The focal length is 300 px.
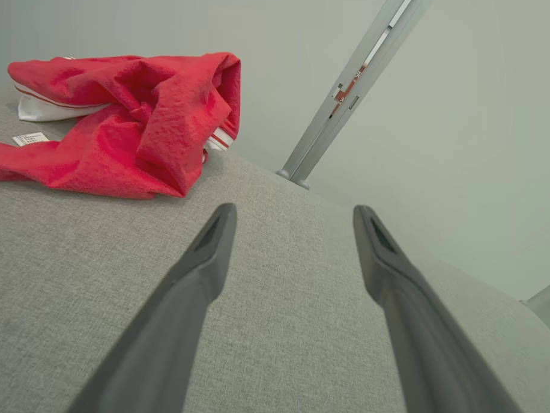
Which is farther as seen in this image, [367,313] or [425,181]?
[425,181]

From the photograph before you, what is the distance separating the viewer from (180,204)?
299 millimetres

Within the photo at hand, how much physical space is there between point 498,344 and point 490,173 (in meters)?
0.52

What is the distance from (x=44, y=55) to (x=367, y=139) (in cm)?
80.1

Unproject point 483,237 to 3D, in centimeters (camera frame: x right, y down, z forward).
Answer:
(64.1, 9.6, 86.6)

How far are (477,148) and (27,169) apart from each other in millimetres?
873

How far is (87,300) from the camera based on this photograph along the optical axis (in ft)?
0.64

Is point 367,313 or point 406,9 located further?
point 406,9

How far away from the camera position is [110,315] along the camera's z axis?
19.6 cm

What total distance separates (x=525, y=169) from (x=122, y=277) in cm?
95.3

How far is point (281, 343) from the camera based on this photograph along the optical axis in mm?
239

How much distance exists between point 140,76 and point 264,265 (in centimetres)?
20.7

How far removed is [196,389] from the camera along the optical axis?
18.9 cm

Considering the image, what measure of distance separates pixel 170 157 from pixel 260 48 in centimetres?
49.2

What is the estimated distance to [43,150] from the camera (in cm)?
24.7

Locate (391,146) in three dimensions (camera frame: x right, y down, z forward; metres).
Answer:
(0.301, -0.153, 0.735)

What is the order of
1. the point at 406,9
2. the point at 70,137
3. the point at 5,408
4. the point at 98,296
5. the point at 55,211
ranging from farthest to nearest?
the point at 406,9 → the point at 70,137 → the point at 55,211 → the point at 98,296 → the point at 5,408

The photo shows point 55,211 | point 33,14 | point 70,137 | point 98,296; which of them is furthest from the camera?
point 33,14

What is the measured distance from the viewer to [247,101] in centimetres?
69.6

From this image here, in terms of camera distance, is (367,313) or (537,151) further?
(537,151)

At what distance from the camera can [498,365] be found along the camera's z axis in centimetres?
36.4

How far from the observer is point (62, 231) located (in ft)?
0.72

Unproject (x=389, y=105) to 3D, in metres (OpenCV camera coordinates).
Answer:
(0.274, -0.242, 0.681)
